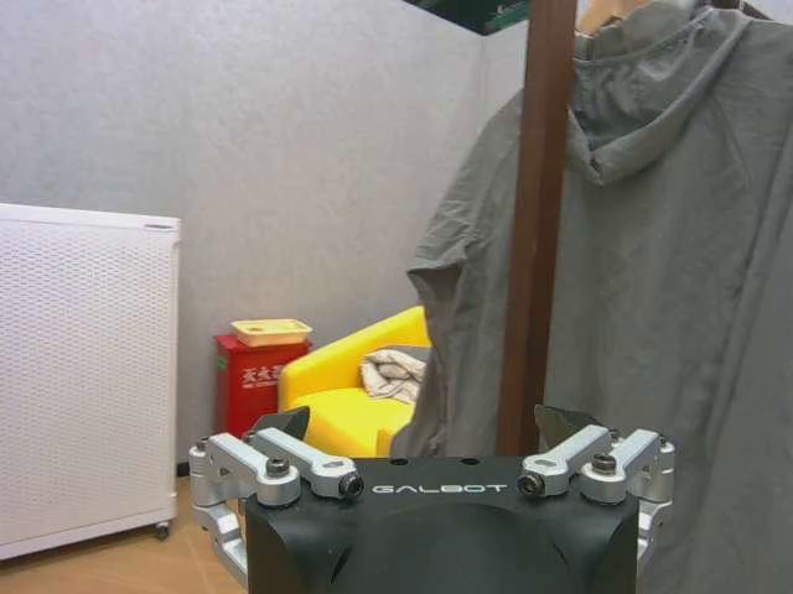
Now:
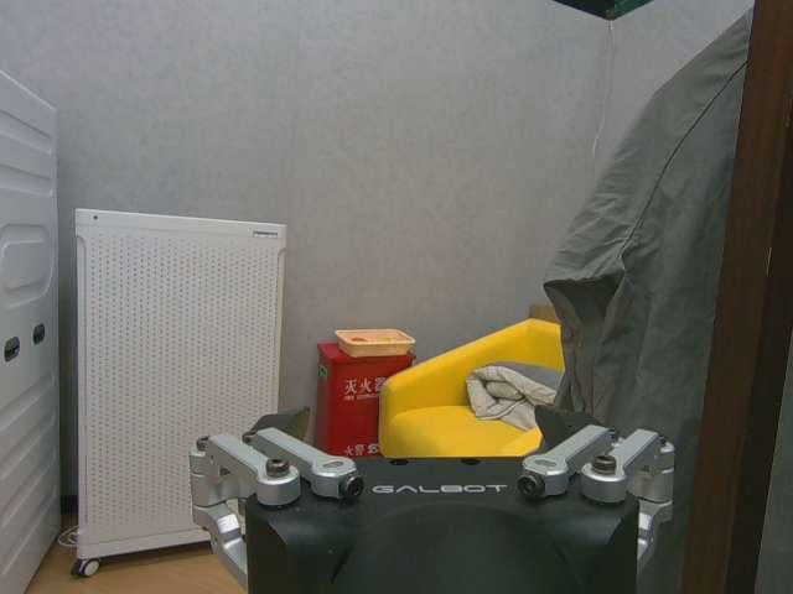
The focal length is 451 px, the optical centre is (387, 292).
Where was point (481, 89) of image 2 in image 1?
[369, 92]
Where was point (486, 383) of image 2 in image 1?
[378, 365]
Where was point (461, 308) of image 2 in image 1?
[355, 297]
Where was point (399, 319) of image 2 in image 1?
[294, 310]
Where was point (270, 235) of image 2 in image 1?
[163, 228]
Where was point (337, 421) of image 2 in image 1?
[238, 408]
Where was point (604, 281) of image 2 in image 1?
[452, 268]
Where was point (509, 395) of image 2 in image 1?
[399, 375]
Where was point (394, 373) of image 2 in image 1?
[292, 360]
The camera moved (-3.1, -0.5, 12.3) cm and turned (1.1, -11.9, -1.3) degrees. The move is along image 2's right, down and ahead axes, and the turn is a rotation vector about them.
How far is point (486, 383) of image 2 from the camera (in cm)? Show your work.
Match in image 1: (378, 365)
Lens distortion: small
Corrected for the turn = (378, 365) rotated by (-1.1, 11.9, 1.3) degrees = (471, 376)
Shift in x = 471 - 486 = -15 px
Pixels from centre = 471 - 387 = 84 px
Depth = (focal length * move right - pixels from centre * move ahead) / shift = (451 * (-3.1) - 84 * 12.3) / (-15) = (-1398.1 - 1033.2) / (-15) = -2431.3 / (-15) = 162.1 cm
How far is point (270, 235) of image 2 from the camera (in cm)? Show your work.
Match in image 1: (163, 228)
Lens distortion: small
Corrected for the turn = (163, 228) rotated by (-1.1, 11.9, 1.3) degrees = (272, 238)
Shift in y = 238 - 235 = 3 px, too small to triangulate
Depth ~ 134.6 cm
